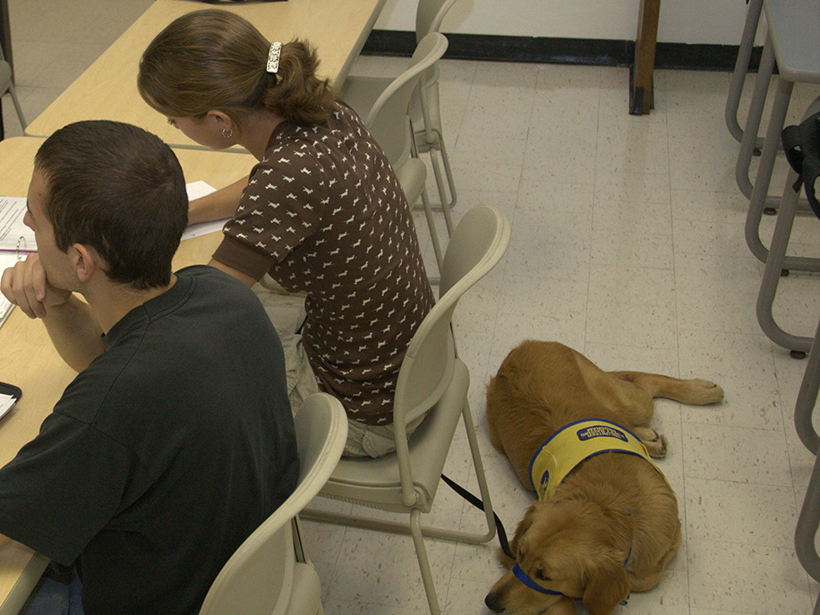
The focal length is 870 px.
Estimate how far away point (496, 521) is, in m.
1.954
